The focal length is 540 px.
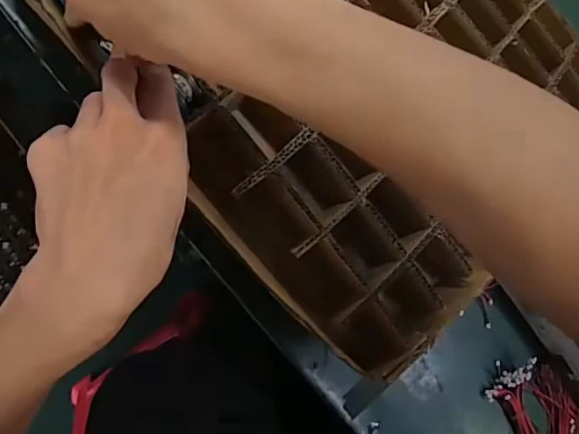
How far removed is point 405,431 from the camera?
1.519ft

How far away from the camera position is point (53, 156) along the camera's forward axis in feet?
0.838

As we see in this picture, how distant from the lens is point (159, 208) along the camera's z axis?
0.267 m

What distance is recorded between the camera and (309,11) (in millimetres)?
200

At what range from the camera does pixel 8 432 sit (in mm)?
257

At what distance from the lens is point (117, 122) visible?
0.872 feet

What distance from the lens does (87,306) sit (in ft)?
0.799

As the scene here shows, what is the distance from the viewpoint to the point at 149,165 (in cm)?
26.4
